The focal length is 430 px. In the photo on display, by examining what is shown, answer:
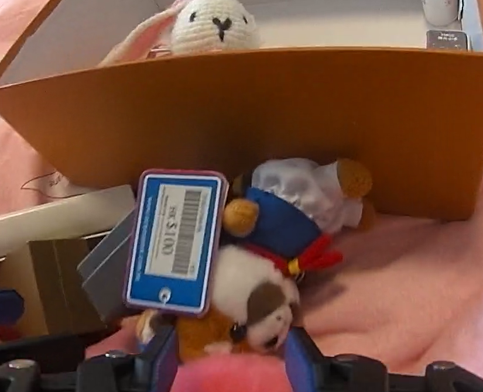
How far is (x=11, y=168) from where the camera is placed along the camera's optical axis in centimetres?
33.5

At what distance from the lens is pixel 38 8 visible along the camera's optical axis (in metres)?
0.45

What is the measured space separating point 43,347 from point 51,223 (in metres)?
0.15

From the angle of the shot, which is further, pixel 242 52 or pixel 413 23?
pixel 413 23

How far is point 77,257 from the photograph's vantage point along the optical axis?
0.26 meters

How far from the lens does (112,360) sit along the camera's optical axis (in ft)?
0.30

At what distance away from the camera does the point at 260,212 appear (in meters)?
0.19

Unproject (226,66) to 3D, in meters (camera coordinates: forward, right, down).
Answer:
(0.178, -0.006, -0.054)

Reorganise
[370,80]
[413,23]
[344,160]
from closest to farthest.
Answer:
1. [370,80]
2. [344,160]
3. [413,23]

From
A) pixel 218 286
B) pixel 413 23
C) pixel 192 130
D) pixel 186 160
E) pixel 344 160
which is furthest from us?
pixel 413 23

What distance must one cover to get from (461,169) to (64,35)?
0.30m

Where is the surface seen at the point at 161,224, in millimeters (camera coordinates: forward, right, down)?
(187, -34, 12)

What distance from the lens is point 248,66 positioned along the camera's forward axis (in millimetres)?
174

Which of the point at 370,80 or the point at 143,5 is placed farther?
the point at 143,5

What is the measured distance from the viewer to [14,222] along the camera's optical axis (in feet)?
0.87

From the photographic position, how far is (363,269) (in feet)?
0.71

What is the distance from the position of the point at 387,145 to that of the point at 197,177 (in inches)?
3.35

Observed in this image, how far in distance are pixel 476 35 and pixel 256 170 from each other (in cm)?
13.3

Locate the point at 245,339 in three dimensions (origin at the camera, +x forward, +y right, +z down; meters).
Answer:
(0.179, 0.002, 0.060)

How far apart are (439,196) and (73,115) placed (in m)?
0.21

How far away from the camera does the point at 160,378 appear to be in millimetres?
97

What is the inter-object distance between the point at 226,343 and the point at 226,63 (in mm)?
117

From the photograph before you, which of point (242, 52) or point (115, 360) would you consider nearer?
point (115, 360)
